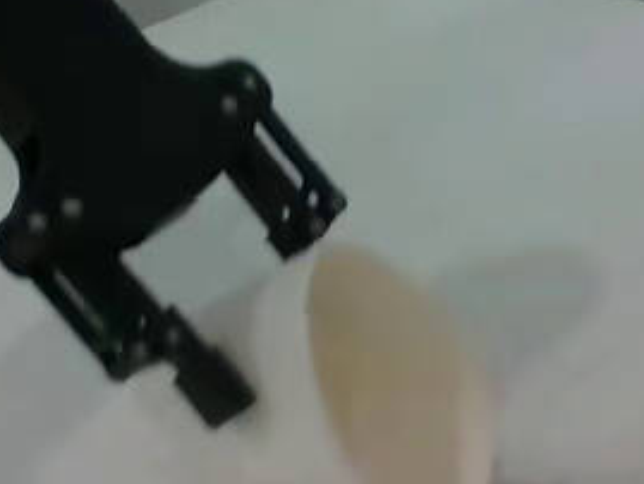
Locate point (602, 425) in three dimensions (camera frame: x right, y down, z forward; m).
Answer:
(0.087, 0.057, 0.466)

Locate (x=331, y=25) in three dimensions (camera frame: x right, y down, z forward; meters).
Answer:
(0.006, -0.121, 0.801)

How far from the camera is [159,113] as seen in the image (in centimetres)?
37.3

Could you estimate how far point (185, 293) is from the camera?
59.3cm

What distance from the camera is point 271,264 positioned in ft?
1.954

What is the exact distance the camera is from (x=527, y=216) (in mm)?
581

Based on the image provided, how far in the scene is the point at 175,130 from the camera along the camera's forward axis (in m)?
0.374

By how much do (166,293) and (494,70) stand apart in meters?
0.209

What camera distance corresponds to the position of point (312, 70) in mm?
755

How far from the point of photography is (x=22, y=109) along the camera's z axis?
0.362 m

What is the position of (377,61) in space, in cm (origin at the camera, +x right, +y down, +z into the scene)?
(2.9, -9.3, 74.4)

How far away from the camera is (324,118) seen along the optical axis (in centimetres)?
70.1

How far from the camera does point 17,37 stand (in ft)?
1.192
